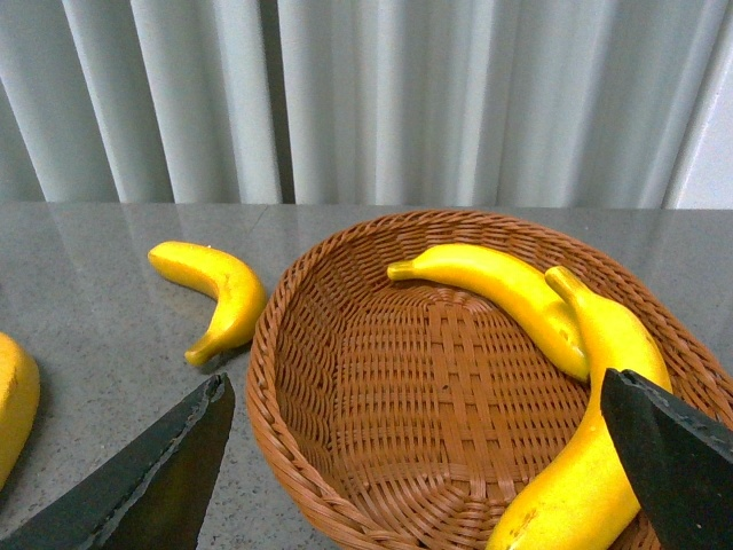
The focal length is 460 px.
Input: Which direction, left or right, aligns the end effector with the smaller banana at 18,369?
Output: left
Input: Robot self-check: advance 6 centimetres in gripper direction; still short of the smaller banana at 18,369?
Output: yes
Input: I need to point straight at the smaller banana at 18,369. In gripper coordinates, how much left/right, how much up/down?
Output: 23.1 centimetres to the left; 12.4 centimetres down
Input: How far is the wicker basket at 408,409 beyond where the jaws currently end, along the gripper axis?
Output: 13.4 centimetres
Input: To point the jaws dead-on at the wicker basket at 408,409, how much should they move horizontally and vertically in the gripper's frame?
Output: 1.7 centimetres to the right; 14.6 centimetres down
